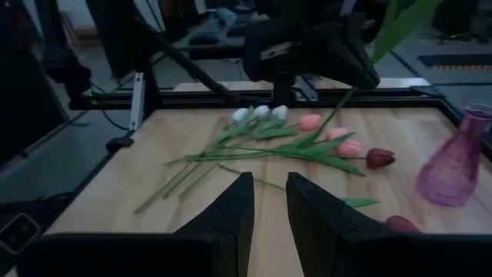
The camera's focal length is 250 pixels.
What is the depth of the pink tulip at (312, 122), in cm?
54.3
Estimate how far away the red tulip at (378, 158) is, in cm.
40.2
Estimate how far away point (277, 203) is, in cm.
39.4
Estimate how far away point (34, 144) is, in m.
2.096
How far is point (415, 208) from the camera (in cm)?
36.4
